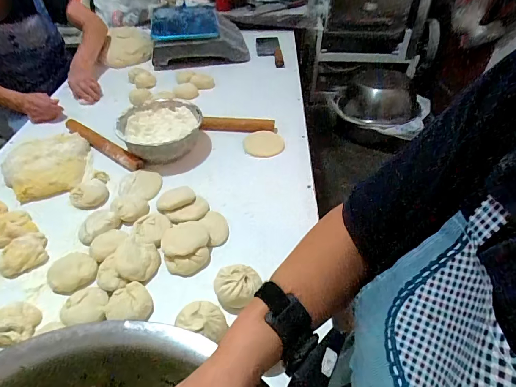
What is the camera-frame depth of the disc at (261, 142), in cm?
86.9
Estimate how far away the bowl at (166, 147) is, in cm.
85.1
